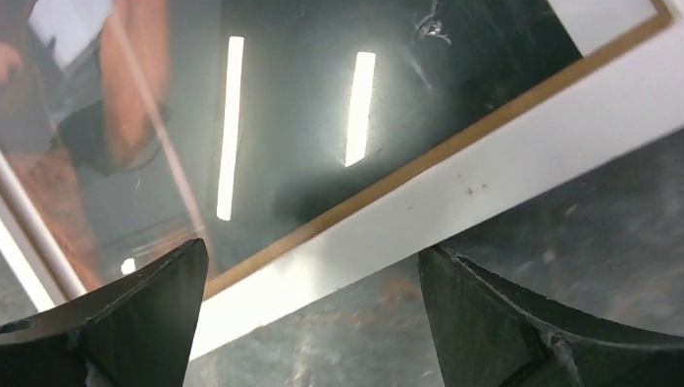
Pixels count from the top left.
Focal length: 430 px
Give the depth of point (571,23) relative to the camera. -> 11.9cm.
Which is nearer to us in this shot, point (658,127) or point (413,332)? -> Point (658,127).
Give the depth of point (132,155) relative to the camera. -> 20.1cm.
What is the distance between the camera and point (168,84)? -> 18.1cm.
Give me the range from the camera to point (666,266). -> 12.7cm.
